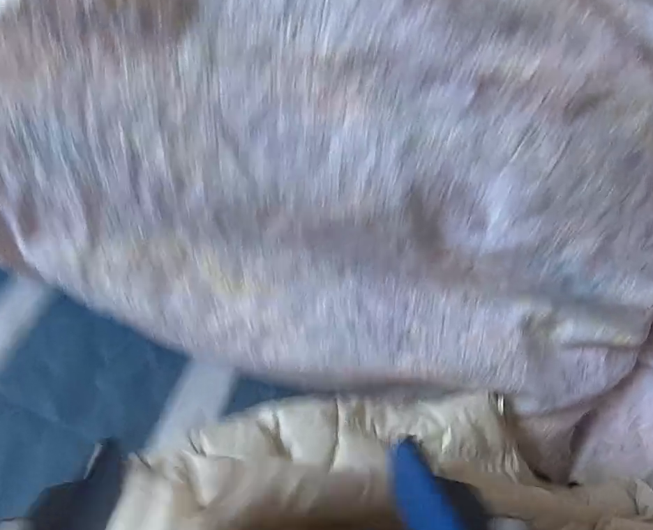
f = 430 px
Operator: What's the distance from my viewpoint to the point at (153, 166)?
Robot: I'd estimate 19.3 centimeters.
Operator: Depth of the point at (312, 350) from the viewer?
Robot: I'd say 22.4 centimeters.
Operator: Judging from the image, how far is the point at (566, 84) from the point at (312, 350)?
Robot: The distance is about 18.6 centimeters.
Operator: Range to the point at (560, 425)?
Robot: Depth: 26.0 centimeters.
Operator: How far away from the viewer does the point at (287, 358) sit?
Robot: 22.5 centimeters from the camera.
